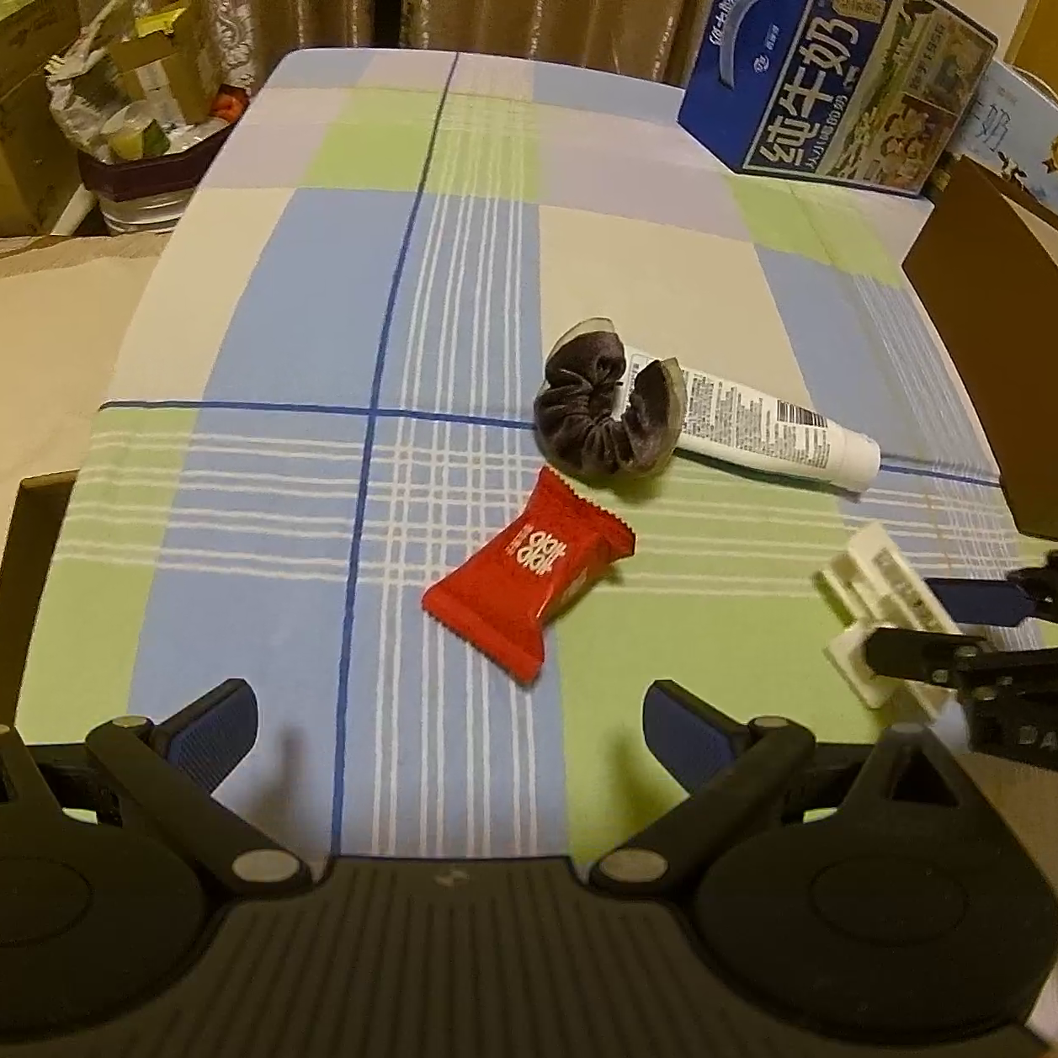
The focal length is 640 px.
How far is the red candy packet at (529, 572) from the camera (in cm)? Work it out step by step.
Real span: about 6.2 cm
Endpoints: (473, 644), (585, 501)
Apparent span = sqrt((585 - 473)^2 + (644 - 501)^2) = 182 px
Distance from the camera = focal length * real span / apparent span = 640 * 6.2 / 182 = 21.8 cm
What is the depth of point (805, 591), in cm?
23.2
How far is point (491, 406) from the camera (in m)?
0.261
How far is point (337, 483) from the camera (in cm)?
23.8
